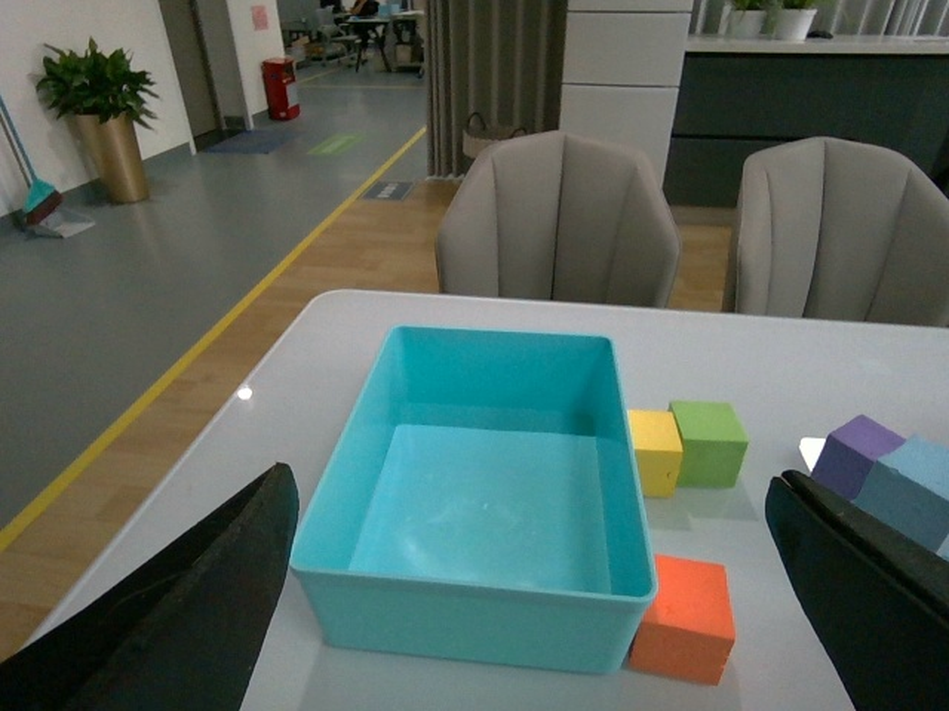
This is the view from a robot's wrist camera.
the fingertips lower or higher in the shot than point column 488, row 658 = higher
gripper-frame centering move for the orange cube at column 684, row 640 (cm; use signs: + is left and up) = [-13.2, -28.7]
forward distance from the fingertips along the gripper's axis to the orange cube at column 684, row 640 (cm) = 17.0
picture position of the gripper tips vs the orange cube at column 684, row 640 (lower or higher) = higher
